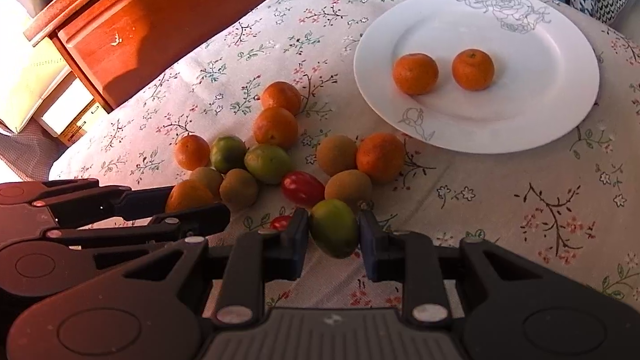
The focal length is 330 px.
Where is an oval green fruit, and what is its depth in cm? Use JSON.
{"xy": [334, 227], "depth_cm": 13.4}
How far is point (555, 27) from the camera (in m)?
0.231
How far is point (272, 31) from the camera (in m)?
0.375
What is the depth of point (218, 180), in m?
0.223
